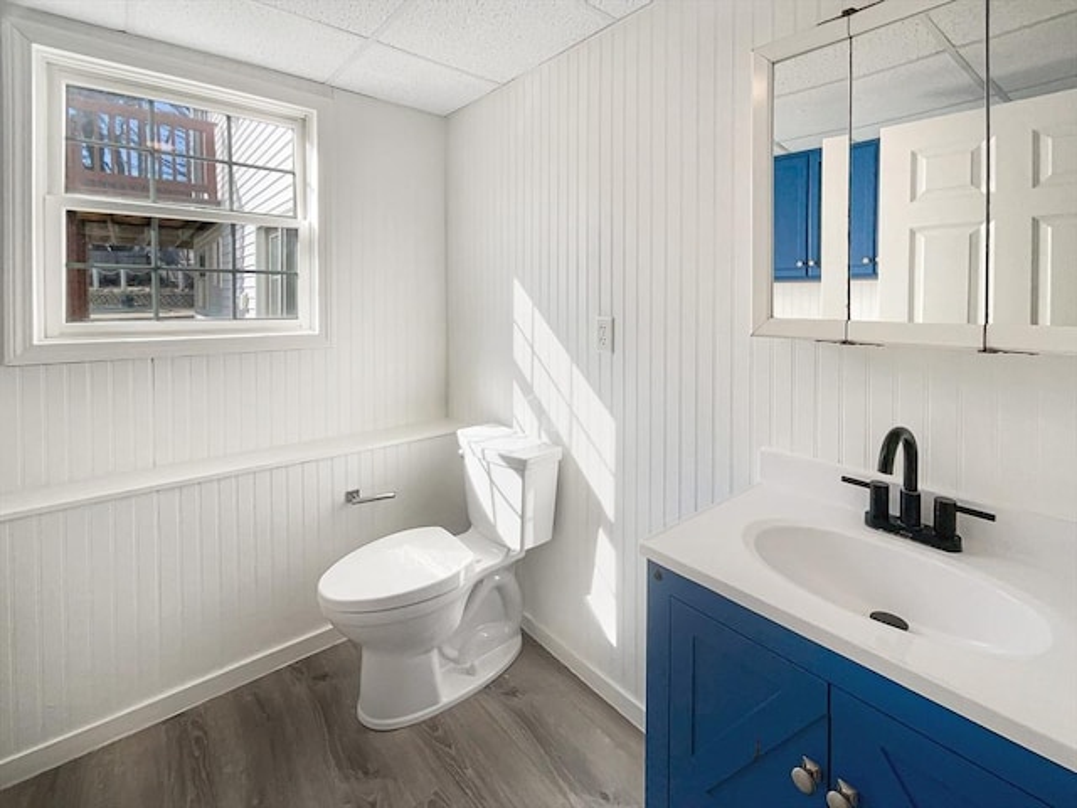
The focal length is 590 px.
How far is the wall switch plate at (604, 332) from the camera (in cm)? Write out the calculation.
Edges: (604, 315), (604, 352)
Actual size ≈ 12.2 cm
Size in pixels = 352 - 315 = 37 px
Distance = focal length * actual size / size in pixels = 590 * 12.2 / 37 = 194.5 cm
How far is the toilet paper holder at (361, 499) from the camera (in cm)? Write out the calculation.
Edges: (343, 497), (396, 497)
Actual size ≈ 20.8 cm
Size in pixels = 396 - 343 = 53 px
Distance = focal length * actual size / size in pixels = 590 * 20.8 / 53 = 231.5 cm
